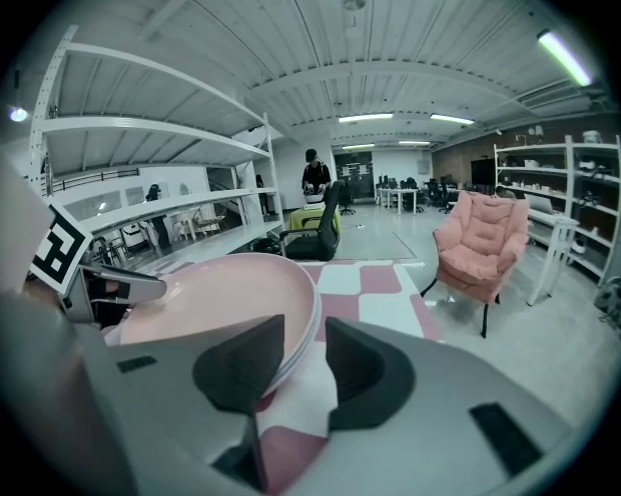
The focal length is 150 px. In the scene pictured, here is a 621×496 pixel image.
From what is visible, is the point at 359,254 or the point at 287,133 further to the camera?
the point at 287,133

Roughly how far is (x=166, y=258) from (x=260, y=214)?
4.731 ft

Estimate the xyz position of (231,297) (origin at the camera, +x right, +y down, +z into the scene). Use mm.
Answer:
(-130, 83, 227)

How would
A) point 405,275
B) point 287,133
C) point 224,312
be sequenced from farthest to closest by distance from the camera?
point 287,133
point 405,275
point 224,312

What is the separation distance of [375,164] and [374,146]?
0.681 meters

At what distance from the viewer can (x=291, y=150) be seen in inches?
182.66

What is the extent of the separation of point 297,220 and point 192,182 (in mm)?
3273

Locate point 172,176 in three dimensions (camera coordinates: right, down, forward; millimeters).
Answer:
(-3861, -2016, 3085)

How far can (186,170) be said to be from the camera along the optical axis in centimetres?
300.1

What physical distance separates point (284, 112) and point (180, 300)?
4.122 metres

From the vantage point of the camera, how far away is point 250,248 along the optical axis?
1807 millimetres

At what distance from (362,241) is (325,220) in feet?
5.267

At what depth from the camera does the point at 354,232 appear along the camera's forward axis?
3032 mm

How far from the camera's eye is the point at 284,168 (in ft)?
16.038

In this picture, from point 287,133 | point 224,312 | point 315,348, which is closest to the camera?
point 315,348

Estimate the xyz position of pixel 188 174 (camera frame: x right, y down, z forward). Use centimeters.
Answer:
(-315.1, -191.6, 303.3)

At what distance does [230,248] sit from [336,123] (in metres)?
4.416

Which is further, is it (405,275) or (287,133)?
(287,133)

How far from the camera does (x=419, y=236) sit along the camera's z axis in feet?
7.871

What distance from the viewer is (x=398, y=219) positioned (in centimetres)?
359.6

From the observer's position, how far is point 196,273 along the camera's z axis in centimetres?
23.2

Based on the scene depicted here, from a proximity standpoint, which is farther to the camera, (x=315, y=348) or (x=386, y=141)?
(x=386, y=141)

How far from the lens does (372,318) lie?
17.0 cm
